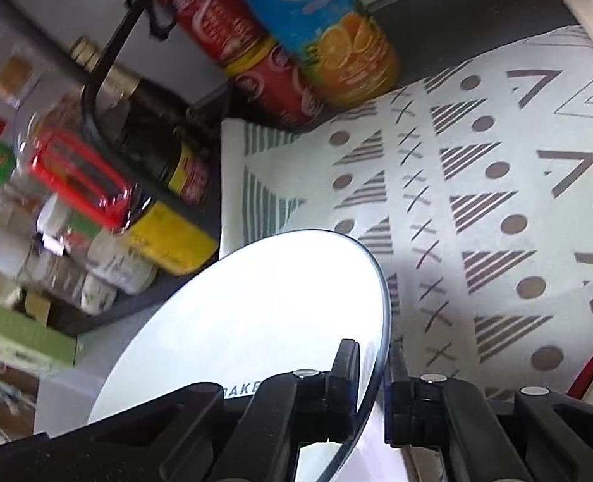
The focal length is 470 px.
The depth of the point at (544, 115) is 28.8cm.
Measured from the camera, the point at (33, 131) sits behind the point at (494, 440) by 23.3cm.
Measured in 3D, the distance from the cloth seen at (579, 179) to the point at (118, 62) is 37.8cm.
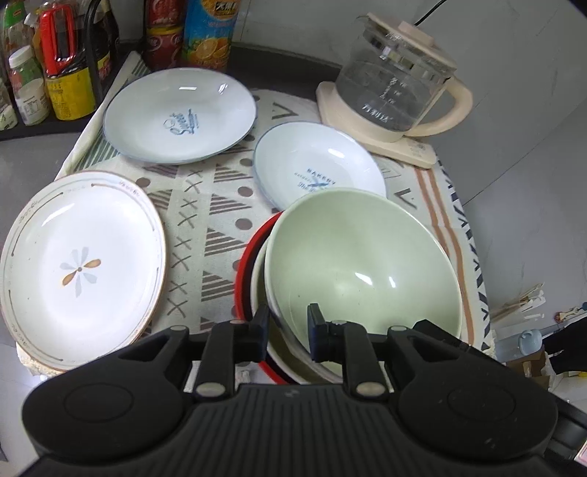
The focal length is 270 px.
The depth of the flower-patterned white plate seen at (78, 271) is 20.7cm.
Measured from the camera, the point at (288, 47) sits behind the red-rimmed dish seen at (244, 282) by 22.5cm.
Measured in 3D, the distance from the flower-patterned white plate seen at (78, 271) to the tablecloth seen at (212, 206) is 16.0cm.
